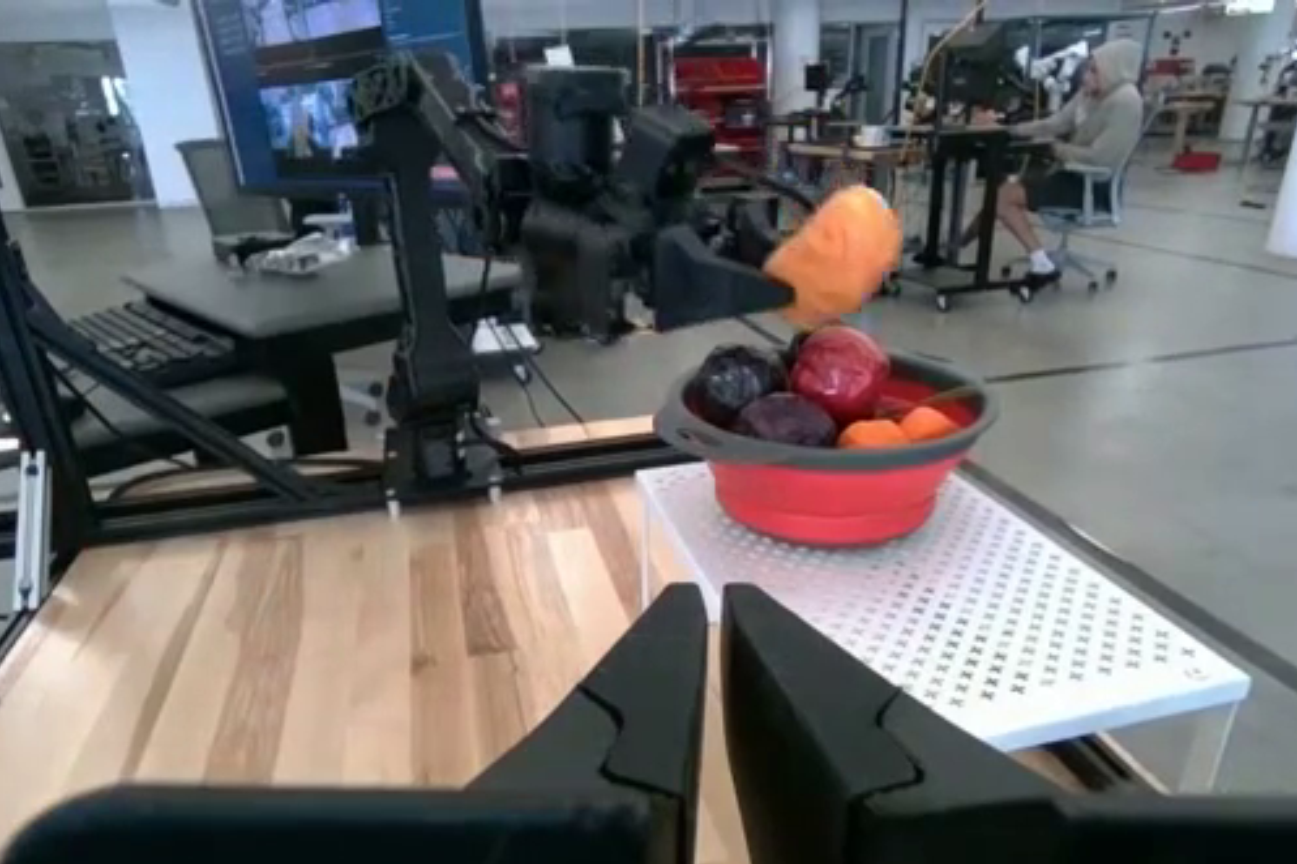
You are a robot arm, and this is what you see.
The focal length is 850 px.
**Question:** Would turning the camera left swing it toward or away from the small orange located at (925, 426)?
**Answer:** Away from.

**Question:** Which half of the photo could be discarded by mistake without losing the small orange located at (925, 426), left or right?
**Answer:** Left.

